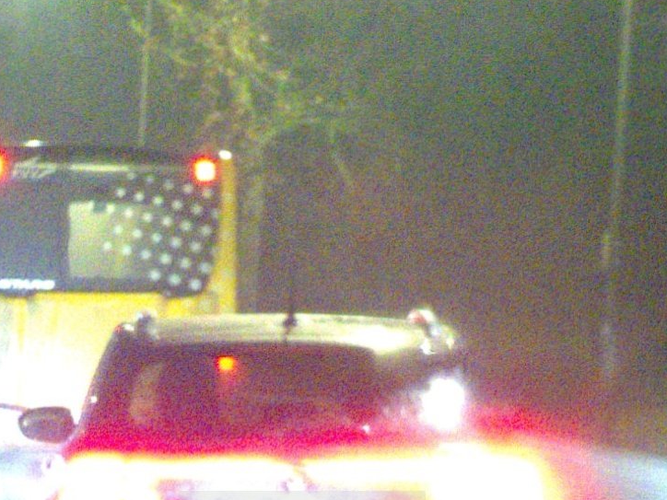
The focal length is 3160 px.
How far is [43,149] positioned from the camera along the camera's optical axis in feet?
88.9

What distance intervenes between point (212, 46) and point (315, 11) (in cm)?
170

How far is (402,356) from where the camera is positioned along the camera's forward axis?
31.9 feet

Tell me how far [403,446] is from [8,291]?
17693 mm

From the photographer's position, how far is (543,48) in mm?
52412

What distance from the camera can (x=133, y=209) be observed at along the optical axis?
27.2 metres

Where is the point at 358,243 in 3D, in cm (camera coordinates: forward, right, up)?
(964, 8, 2)

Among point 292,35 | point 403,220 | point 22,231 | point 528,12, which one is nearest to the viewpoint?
point 403,220

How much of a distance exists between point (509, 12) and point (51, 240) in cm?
2660

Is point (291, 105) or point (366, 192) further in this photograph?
point (291, 105)

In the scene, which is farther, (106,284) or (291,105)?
(291,105)

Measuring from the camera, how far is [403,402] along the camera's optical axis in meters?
9.62

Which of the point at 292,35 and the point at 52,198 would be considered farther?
the point at 292,35

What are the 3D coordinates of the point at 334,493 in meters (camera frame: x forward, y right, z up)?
(9.62, 0.01, -0.74)

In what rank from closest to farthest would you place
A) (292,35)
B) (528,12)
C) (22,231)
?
(22,231), (292,35), (528,12)

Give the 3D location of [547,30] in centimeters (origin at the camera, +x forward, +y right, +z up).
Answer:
(5233, 355, 360)

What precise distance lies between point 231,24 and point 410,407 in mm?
29633

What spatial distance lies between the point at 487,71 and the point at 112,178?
1030 inches

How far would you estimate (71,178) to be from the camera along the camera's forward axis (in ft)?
88.9

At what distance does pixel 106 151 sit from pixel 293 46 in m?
12.2

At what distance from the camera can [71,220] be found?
27128 mm

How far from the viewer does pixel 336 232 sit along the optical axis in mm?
9527

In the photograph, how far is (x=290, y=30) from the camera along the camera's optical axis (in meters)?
39.1
